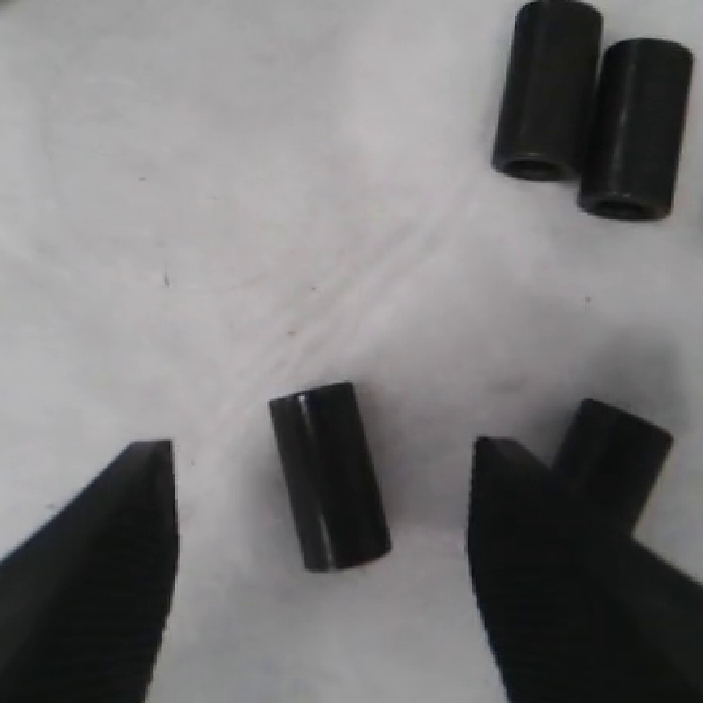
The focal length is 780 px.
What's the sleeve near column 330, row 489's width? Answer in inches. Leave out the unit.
0.7
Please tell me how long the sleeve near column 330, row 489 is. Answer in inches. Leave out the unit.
1.3
